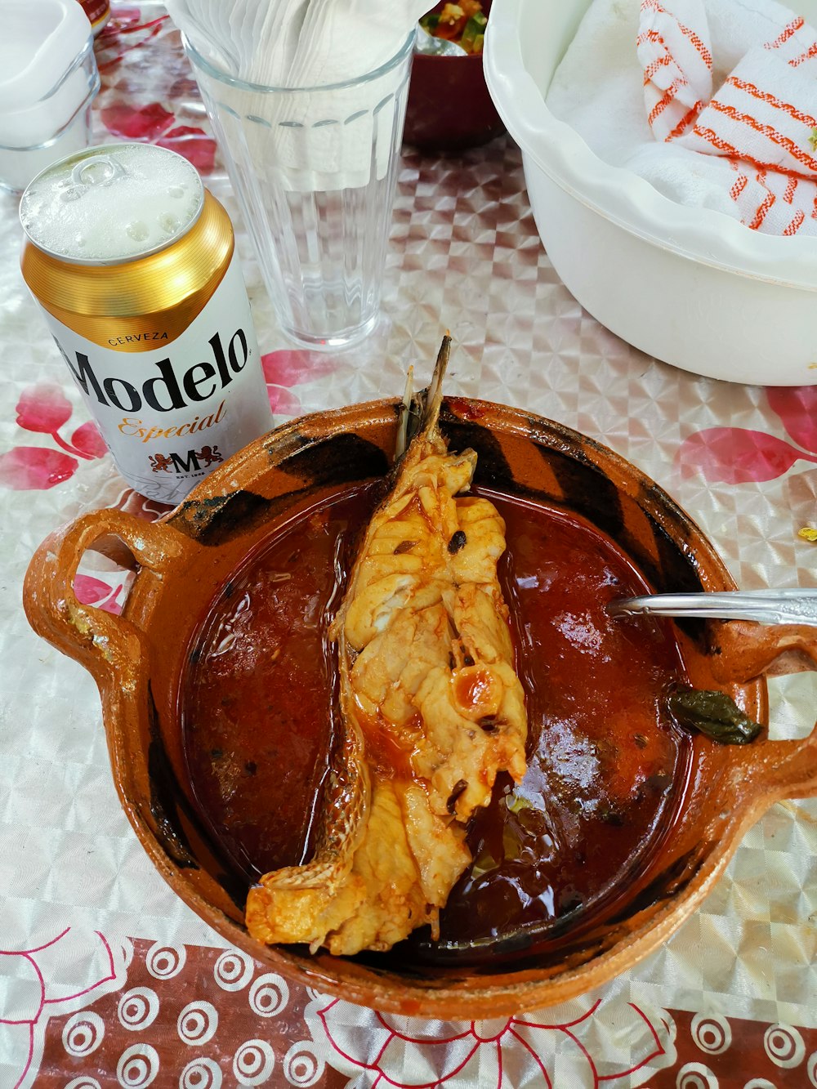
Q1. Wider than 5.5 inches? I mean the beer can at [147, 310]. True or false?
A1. false

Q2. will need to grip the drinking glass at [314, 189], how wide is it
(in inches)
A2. About 2.6 inches, judging by the image.

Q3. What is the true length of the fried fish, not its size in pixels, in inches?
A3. It comes to about 7.7 inches.

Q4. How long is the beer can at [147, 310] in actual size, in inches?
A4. It comes to about 4.4 inches.

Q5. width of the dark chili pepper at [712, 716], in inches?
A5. It's about 0.6 inches across.

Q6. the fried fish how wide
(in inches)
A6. That'd be about 2.3 inches.

